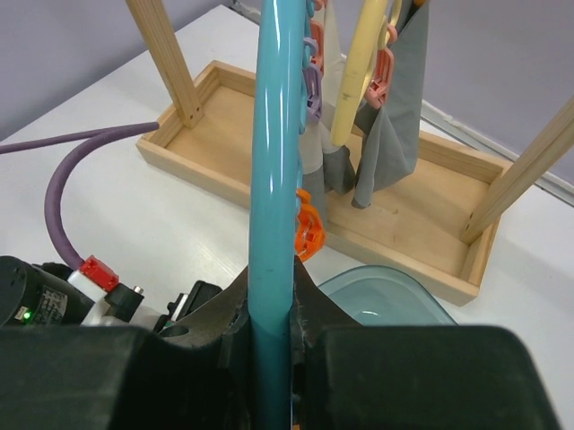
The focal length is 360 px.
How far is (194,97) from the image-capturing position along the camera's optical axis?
0.633 m

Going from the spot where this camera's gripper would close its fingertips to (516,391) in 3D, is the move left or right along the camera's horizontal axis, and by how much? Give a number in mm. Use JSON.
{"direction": "right", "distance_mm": 25}

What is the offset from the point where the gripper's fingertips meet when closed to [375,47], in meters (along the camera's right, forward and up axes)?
(0.048, 0.026, 0.104)

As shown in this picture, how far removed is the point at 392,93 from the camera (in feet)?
1.236

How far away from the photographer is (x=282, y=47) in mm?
92

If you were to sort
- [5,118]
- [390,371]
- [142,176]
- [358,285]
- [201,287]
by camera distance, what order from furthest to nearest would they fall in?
1. [5,118]
2. [142,176]
3. [358,285]
4. [201,287]
5. [390,371]

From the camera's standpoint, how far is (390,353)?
1.28 inches

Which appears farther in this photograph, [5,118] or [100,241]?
[5,118]

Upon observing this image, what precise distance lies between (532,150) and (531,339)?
26.4cm

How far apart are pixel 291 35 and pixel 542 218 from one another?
0.611 metres

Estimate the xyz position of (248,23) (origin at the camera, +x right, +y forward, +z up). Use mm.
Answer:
(-93, 817, 451)

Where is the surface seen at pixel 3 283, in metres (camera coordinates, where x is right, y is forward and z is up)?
(-0.168, 0.205, -0.039)

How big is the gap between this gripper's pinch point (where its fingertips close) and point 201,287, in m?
0.103

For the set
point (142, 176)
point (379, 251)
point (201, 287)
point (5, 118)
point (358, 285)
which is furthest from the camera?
point (5, 118)

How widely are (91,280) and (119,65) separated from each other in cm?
76.5

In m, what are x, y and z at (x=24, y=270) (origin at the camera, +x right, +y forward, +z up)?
(-0.157, 0.207, -0.031)

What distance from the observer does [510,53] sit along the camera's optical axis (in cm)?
51.8

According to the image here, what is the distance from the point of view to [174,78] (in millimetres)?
569

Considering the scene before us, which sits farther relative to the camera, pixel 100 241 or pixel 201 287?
pixel 100 241

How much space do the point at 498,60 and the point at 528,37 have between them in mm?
53

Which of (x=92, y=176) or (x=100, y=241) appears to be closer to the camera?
(x=100, y=241)

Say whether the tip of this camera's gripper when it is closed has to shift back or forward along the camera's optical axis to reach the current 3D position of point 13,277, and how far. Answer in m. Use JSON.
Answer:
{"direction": "forward", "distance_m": 0.057}

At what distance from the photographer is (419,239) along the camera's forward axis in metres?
0.540

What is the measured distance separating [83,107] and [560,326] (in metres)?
0.899

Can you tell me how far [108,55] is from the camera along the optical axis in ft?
2.466

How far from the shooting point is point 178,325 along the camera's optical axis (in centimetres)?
7.8

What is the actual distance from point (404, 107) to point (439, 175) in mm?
252
